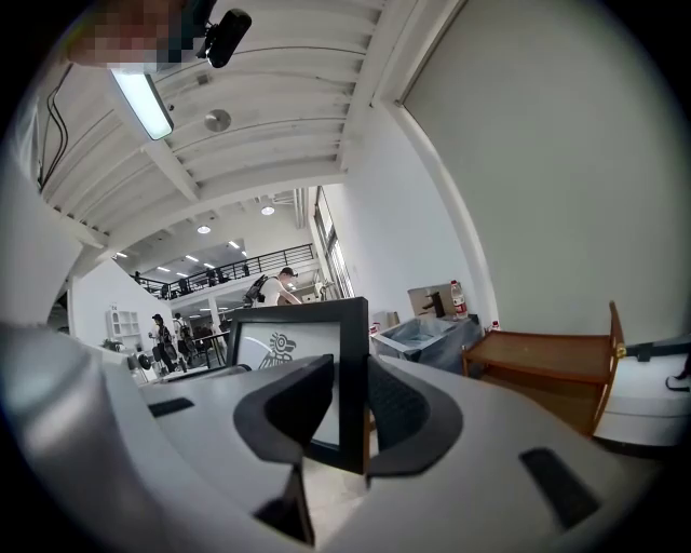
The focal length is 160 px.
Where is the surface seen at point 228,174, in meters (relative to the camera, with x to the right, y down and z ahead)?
(-1.574, -1.328, 1.661)

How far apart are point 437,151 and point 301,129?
146.6cm

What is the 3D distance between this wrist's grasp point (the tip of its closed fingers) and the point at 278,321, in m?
0.057

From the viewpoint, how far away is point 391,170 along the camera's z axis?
1260 millimetres

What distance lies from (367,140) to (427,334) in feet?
6.282

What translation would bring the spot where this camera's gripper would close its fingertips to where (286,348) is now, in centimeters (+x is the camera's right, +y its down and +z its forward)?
(-4.2, 0.6, 1.4)

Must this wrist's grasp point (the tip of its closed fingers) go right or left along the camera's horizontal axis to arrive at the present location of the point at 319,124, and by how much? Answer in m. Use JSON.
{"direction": "left", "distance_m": 0.322}

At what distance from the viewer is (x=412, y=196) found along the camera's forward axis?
113.2cm

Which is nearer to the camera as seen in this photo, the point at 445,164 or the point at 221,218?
the point at 445,164

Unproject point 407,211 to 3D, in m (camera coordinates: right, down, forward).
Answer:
(0.486, -0.526, 1.244)

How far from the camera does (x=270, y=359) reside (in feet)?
0.402

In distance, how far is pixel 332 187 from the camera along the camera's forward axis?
2.961 metres

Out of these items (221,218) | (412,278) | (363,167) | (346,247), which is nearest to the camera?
(412,278)

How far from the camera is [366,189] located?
176.1cm

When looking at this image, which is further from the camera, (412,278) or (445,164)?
(412,278)

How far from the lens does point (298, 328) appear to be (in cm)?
12.1

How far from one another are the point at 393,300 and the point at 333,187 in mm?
2371

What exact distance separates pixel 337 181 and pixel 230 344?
252.3 cm

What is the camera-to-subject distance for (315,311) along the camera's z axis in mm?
118

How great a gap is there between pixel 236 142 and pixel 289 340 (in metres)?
2.208

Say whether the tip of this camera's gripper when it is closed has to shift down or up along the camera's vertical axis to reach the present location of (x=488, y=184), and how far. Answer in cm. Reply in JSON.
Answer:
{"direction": "up", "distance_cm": 59.9}

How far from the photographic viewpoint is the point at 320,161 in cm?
201.4

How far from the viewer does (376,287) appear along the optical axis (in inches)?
88.98

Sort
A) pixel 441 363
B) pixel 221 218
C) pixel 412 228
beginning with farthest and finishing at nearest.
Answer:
pixel 221 218 → pixel 412 228 → pixel 441 363

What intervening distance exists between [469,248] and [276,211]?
7.052 meters

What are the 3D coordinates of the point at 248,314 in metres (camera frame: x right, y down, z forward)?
(-0.094, 0.038, 0.139)
